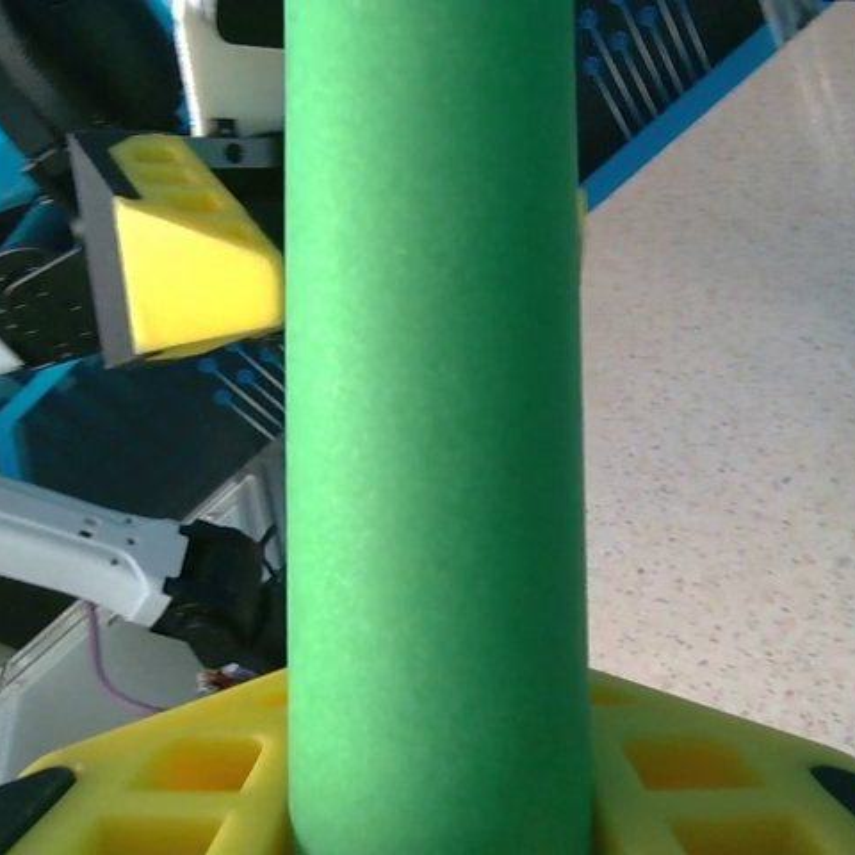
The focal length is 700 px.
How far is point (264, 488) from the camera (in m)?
0.794
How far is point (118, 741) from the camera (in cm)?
6.7
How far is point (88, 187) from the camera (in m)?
0.159
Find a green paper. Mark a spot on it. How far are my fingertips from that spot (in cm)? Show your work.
Where the fingertips would meet: pixel (436, 693), depth ~ 9.3 cm
Green paper: pixel (442, 711), depth ~ 4.9 cm
Ahead = object depth - fingertip depth = 4.9 - 9.3 = -4.4 cm
Right of the fingertips ~ 0.0 cm
Down from the fingertips ~ -1.5 cm
Straight-line distance = sqrt(ahead**2 + right**2 + down**2) = sqrt((-4.4)**2 + 0.0**2 + (-1.5)**2) = 4.6 cm
